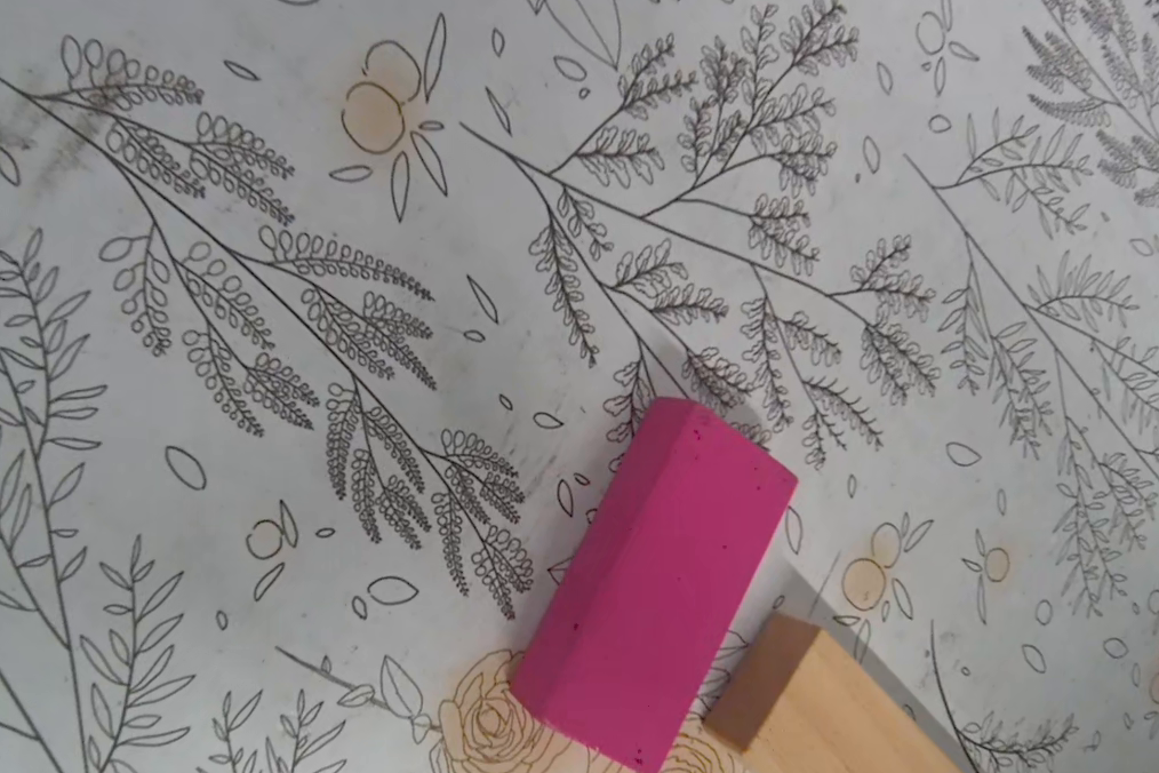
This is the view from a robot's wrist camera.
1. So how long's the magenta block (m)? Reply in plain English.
The length of the magenta block is about 0.060 m.
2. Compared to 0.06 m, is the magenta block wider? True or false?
False.
